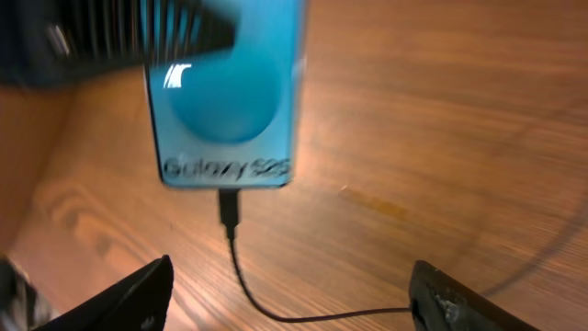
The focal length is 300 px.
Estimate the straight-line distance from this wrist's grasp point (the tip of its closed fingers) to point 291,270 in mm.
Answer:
327

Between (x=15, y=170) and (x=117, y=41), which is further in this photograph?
(x=15, y=170)

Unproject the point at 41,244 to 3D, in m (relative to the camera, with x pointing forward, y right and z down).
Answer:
(0.664, -0.561, 0.179)

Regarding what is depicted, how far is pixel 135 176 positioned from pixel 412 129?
0.505m

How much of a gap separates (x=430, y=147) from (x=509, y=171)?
85 millimetres

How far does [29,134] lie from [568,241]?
102.4cm

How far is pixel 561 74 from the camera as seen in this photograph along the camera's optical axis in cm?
32.6

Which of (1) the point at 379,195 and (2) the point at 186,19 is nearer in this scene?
(2) the point at 186,19

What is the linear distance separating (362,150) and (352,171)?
0.032 m

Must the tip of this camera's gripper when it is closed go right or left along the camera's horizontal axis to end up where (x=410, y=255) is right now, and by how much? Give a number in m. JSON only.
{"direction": "right", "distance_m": 0.140}

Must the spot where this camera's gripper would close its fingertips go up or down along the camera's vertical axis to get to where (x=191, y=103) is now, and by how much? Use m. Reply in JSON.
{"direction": "up", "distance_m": 0.063}

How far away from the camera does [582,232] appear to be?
28.9cm

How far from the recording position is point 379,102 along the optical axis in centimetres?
40.6

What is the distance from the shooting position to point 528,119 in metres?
0.329

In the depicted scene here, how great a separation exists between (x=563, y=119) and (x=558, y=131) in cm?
1.5

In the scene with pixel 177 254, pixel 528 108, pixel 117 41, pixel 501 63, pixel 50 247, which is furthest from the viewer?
pixel 50 247

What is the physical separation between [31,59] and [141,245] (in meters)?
0.501

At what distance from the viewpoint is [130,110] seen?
24.98 inches

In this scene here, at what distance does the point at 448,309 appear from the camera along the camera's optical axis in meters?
0.072

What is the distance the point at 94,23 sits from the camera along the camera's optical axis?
0.104m

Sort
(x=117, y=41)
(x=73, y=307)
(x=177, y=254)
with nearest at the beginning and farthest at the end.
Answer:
(x=117, y=41) < (x=177, y=254) < (x=73, y=307)

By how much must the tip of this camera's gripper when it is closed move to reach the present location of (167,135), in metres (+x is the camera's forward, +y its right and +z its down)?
(0.048, -0.059, -0.049)

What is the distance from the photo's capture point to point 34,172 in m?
0.751

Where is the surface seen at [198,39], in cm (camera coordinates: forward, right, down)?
(11.8, -3.7, -5.0)

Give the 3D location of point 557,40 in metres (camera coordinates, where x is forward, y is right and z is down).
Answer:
(0.335, 0.301, -0.140)

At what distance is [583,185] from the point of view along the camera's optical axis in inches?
11.70
